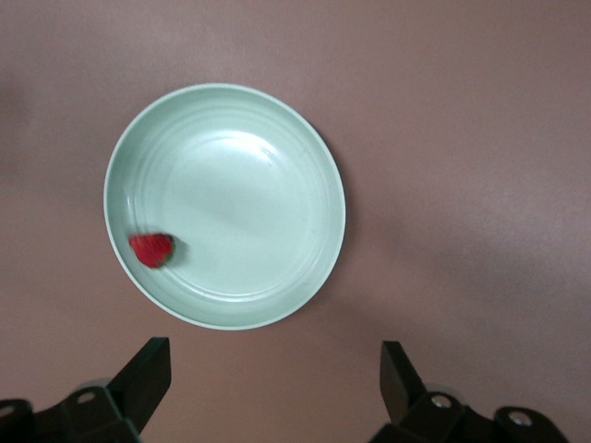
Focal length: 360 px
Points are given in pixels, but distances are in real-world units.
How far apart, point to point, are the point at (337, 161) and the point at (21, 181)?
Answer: 290 millimetres
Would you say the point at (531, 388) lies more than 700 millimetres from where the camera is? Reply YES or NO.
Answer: NO
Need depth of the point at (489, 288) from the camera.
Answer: 300 millimetres
